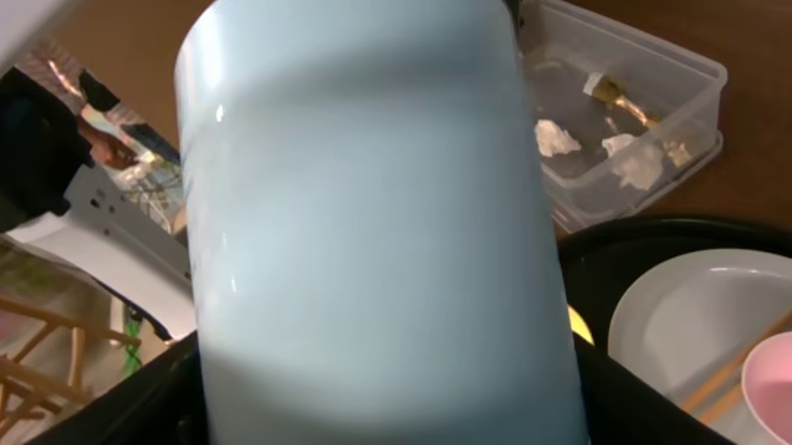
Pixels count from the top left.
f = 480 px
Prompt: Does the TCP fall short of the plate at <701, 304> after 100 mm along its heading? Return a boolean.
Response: true

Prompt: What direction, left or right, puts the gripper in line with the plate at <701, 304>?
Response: It's right for the plate at <701, 304>.

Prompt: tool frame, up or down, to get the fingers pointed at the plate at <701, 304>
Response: It's down in the gripper's frame.

